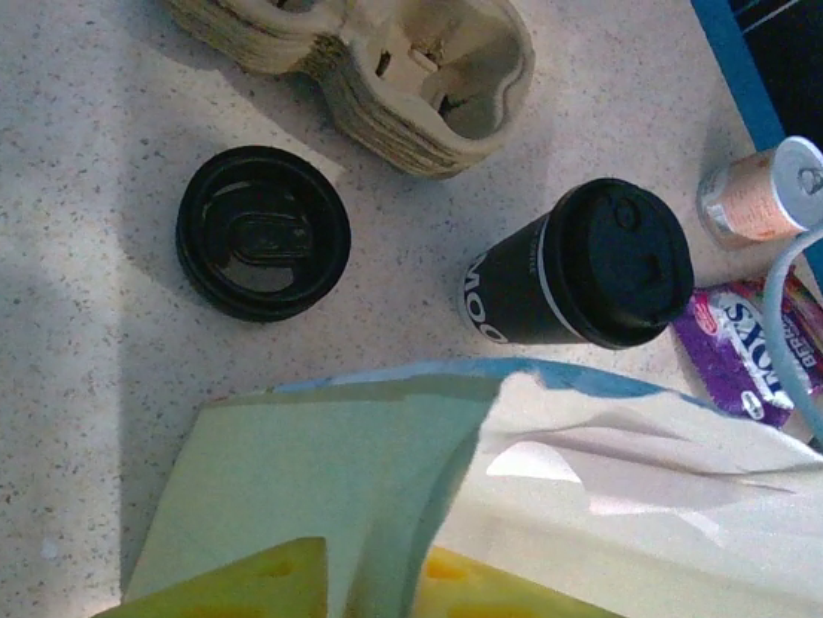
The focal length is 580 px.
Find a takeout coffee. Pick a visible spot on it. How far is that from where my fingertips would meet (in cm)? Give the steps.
Where the fingertips would meet: at (357, 569), depth ~ 9.3 cm
Takeout coffee: at (588, 276), depth ~ 27.5 cm
Ahead = object depth - fingertip depth = 27.5 - 9.3 = 18.2 cm
Right of the fingertips ~ 11.2 cm
Down from the fingertips ~ -7.2 cm
Distance = sqrt(ahead**2 + right**2 + down**2) = sqrt(18.2**2 + 11.2**2 + (-7.2)**2) = 22.6 cm
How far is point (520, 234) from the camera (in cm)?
32.8
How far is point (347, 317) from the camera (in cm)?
35.6
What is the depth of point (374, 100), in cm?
29.0
